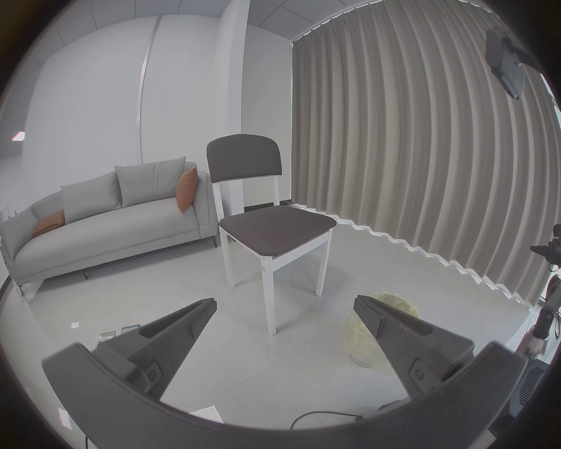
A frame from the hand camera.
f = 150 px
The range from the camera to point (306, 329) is 60 centimeters.
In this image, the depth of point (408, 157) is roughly 105 centimeters.
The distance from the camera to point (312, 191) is 220 centimeters.
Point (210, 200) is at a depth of 111 centimeters.
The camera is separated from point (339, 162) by 172 centimeters.
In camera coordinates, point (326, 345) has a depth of 51 centimeters.
